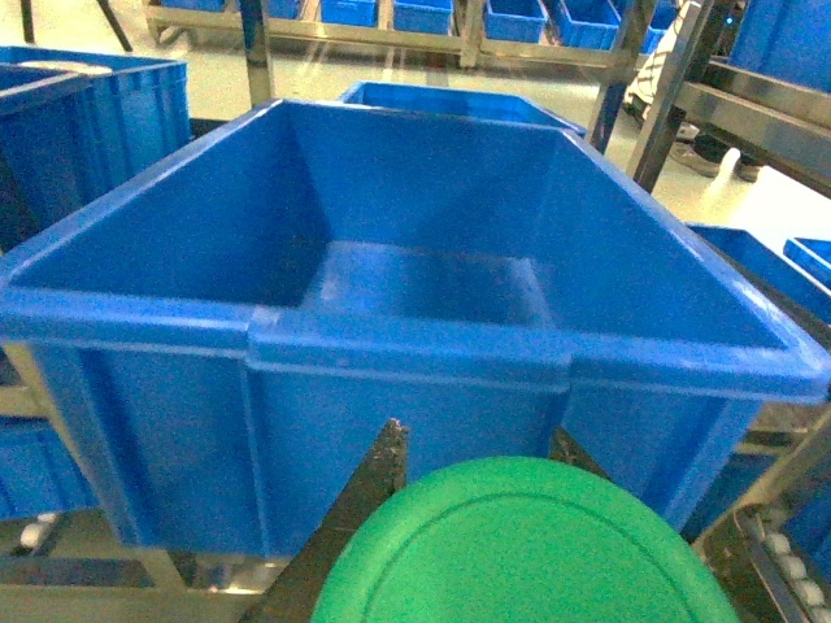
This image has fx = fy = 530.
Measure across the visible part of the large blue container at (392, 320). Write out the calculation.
Real size ≈ 32.7 cm
Endpoints: (31, 346), (755, 294)
Size in the image = sqrt((755 - 31)^2 + (346 - 294)^2) = 726 px
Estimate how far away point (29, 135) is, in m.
0.51
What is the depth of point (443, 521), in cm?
6.8
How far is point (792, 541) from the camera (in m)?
0.74
